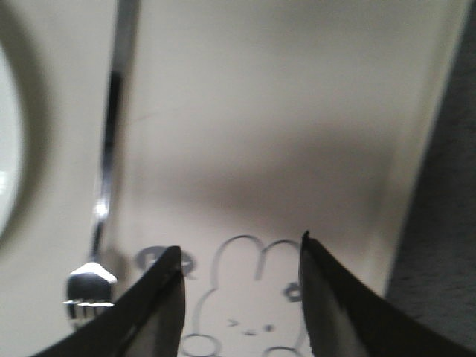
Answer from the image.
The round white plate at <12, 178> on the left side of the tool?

yep

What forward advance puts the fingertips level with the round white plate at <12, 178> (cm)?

6.7 cm

